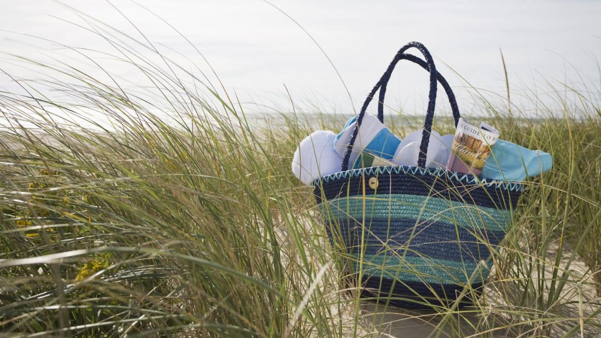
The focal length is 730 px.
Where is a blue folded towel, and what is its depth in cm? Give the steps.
Location: (515, 162)
Edges: (484, 164), (552, 161)
Apparent size = √((552 - 484)² + (164 - 161)²) = 68 px
Real size ≈ 16.5 cm
Depth = focal length · real size / apparent size = 730 · 16.5 / 68 = 177.1 cm
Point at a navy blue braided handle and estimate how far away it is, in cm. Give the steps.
Location: (431, 99)
Edges: (345, 169), (434, 65)
Apparent size = √((434 - 345)² + (169 - 65)²) = 137 px
Real size ≈ 34.1 cm
Depth = focal length · real size / apparent size = 730 · 34.1 / 137 = 181.7 cm
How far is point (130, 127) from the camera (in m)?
1.569
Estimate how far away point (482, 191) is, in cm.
167.9
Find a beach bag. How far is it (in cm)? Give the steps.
Location: (414, 218)
Edges: (382, 76), (437, 307)
Apparent size = √((437 - 382)² + (307 - 76)²) = 237 px
Real size ≈ 56.2 cm
Depth = focal length · real size / apparent size = 730 · 56.2 / 237 = 173.1 cm
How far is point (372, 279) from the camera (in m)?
1.836
